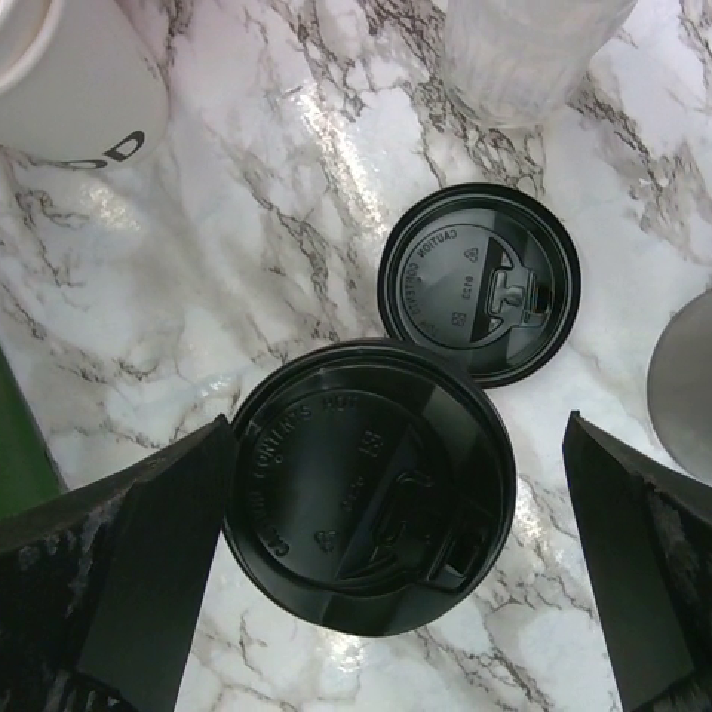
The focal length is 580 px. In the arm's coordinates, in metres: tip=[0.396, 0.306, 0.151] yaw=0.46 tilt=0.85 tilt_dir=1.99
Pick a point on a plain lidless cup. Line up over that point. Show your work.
Plain lidless cup: pixel (55, 80)
Spot straight below the gripper: (396, 428)
Gap right in the image ≈ -0.106 m
Gap up in the image ≈ 0.108 m
Image right, in the arm's axes = (cos(yaw), sin(yaw)) = (cos(0.46), sin(0.46)) = (0.896, 0.444)
Image up, in the arm's axes = (-sin(yaw), cos(yaw)) = (-0.444, 0.896)
Move = gap right * image right + gap up * image up = -0.106 * (0.896, 0.444) + 0.108 * (-0.444, 0.896) = (-0.143, 0.050) m
New position = tip + move = (0.396, 0.306) + (-0.143, 0.050) = (0.253, 0.356) m
Distance to move = sqrt((-0.143)^2 + 0.050^2) = 0.151 m
Lined up before the move (within 0.02 m)? 0.151 >= 0.02, so no
